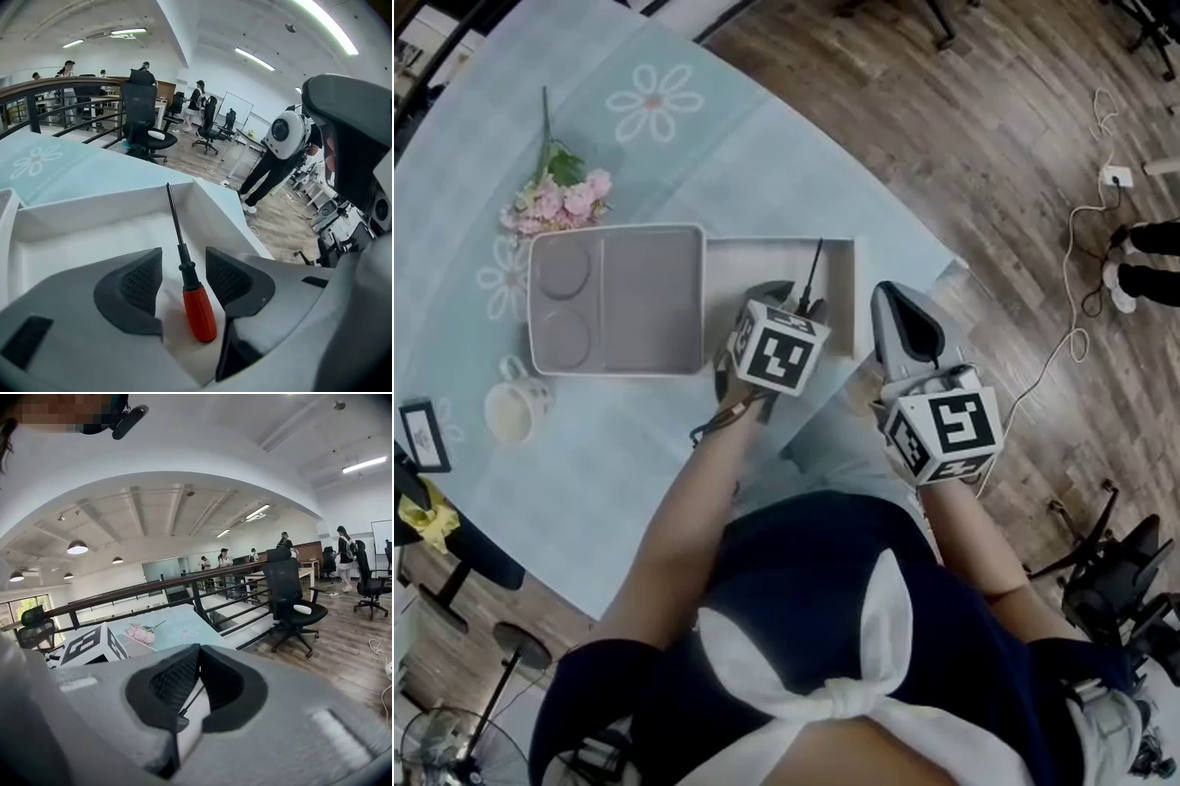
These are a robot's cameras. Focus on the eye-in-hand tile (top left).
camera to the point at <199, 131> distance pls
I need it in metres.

About 2.408 metres.

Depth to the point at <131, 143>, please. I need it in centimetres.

About 105.0 centimetres.

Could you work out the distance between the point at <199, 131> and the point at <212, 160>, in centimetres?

About 74.0 centimetres.

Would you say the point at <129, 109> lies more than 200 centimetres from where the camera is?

No.

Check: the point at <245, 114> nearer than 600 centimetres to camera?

Yes.

